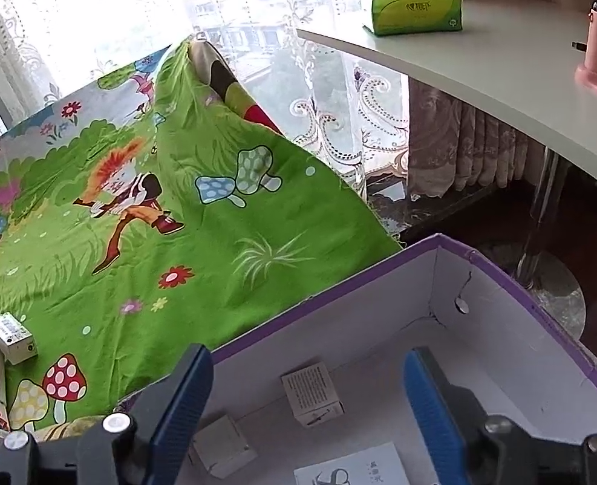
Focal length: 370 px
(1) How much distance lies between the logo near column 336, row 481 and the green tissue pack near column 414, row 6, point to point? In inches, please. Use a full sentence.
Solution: As the crow flies, the logo near column 336, row 481 to the green tissue pack near column 414, row 6 is 21.1 inches.
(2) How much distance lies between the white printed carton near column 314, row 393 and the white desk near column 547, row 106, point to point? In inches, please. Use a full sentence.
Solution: As the crow flies, the white printed carton near column 314, row 393 to the white desk near column 547, row 106 is 12.5 inches.
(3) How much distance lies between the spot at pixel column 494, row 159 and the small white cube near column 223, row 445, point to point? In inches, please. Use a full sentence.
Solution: As the crow flies, the spot at pixel column 494, row 159 to the small white cube near column 223, row 445 is 40.9 inches.
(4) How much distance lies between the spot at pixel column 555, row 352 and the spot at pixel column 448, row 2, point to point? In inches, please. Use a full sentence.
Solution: As the crow flies, the spot at pixel column 555, row 352 to the spot at pixel column 448, row 2 is 17.7 inches.
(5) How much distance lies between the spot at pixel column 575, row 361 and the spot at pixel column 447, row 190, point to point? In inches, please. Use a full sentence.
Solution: As the crow flies, the spot at pixel column 575, row 361 to the spot at pixel column 447, row 190 is 37.6 inches.
